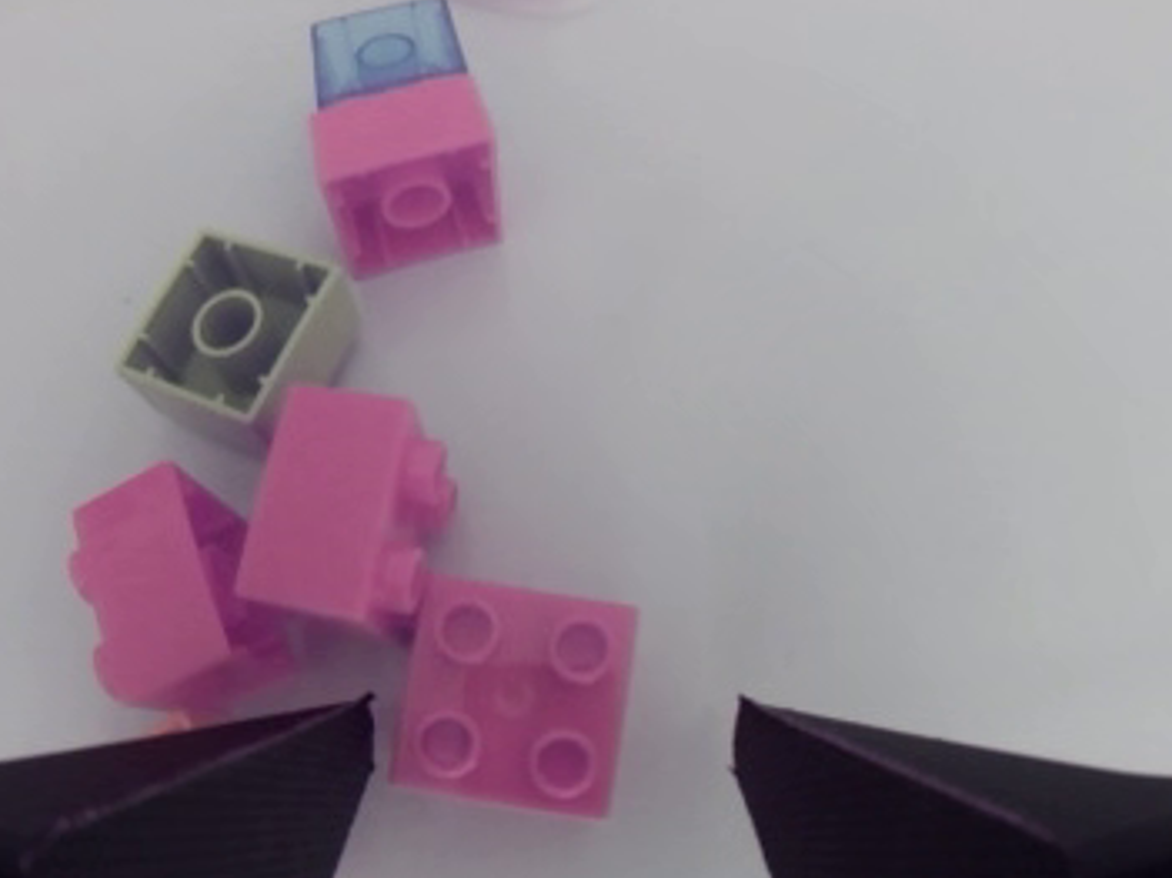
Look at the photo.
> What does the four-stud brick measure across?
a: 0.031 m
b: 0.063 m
a
